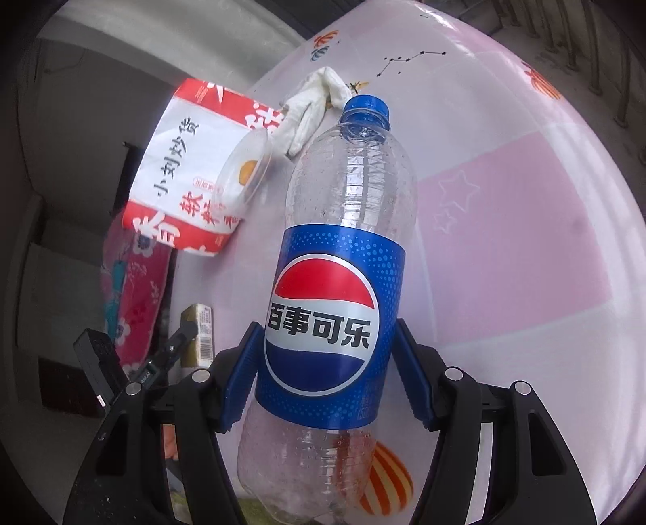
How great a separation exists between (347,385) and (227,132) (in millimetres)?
236

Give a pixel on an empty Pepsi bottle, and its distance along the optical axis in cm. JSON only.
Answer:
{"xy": [334, 306], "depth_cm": 9.4}

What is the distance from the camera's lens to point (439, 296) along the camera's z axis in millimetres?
116

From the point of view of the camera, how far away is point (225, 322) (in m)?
0.249

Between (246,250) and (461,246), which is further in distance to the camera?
(246,250)

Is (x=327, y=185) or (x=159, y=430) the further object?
(x=327, y=185)

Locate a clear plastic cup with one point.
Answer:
[242, 173]

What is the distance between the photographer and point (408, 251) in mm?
134

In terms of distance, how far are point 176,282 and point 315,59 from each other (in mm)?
432

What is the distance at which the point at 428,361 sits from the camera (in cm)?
8.5

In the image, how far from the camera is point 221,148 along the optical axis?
0.681 ft

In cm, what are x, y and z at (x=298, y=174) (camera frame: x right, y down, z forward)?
(-1.4, -4.8, 12.1)

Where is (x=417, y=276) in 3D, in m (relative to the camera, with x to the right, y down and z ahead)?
(0.049, 0.005, 0.127)

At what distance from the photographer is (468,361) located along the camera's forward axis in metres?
0.099

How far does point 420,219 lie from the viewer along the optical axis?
0.131 metres

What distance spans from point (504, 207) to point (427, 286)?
58 millimetres

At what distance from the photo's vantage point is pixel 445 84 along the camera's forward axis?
0.428 ft

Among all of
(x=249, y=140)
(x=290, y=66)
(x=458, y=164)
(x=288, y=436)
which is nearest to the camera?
(x=288, y=436)

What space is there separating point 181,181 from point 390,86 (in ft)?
0.705

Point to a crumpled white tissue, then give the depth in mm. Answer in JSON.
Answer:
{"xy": [315, 105], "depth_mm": 200}
